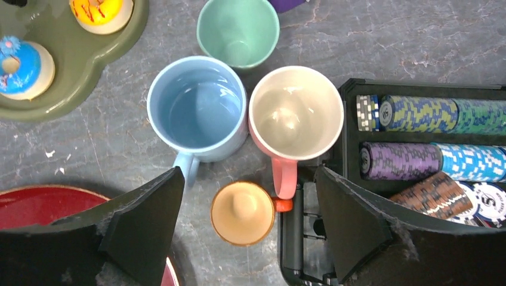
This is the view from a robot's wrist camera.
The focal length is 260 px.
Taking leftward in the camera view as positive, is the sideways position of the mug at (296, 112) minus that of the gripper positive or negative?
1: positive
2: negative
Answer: 2: negative
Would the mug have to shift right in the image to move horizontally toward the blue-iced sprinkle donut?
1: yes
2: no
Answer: 2: no
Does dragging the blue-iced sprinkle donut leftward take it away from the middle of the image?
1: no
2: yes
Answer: 2: yes
